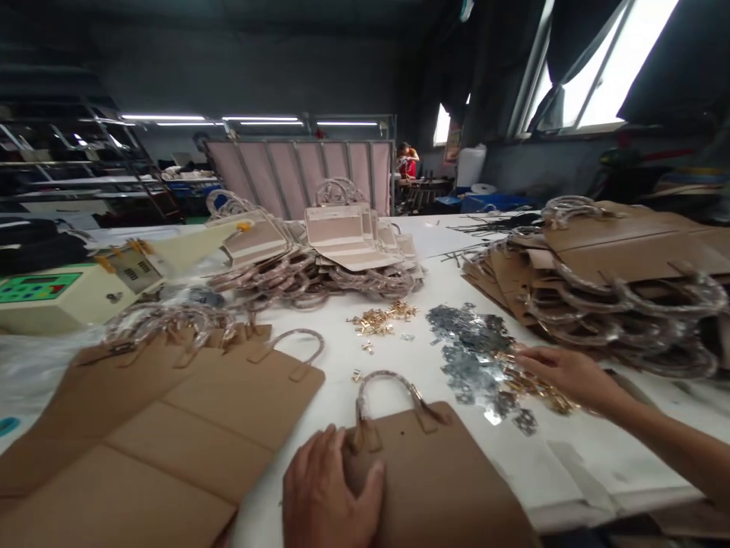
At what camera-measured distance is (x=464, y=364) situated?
0.463 m

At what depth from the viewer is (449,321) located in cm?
58.6

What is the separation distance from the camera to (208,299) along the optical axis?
0.677 metres

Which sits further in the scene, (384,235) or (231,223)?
(384,235)

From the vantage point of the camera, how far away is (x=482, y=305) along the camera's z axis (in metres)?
0.638

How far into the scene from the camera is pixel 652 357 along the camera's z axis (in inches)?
15.60

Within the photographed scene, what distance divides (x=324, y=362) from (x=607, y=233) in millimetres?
753

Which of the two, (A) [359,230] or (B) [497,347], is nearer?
(B) [497,347]

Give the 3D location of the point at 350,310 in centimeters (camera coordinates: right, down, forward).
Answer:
(-3.7, 13.3, 66.5)

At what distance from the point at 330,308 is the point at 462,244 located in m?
0.759

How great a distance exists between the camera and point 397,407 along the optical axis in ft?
1.255

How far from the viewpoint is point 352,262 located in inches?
26.40

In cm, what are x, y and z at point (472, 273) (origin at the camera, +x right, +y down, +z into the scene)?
(37.2, -0.3, 79.1)

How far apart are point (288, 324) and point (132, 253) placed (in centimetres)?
55.1

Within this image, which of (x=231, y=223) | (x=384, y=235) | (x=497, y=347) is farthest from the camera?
(x=384, y=235)

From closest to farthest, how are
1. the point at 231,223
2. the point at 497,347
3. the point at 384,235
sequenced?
the point at 497,347 → the point at 231,223 → the point at 384,235

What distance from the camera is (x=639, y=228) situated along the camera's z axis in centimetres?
50.0

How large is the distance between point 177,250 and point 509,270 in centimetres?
104.9

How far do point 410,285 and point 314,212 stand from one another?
40.9cm

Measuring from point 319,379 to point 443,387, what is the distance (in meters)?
0.227

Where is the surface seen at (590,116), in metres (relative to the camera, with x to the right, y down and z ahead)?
(2.132, -1.971, 2.101)

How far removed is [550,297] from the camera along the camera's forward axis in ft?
1.591
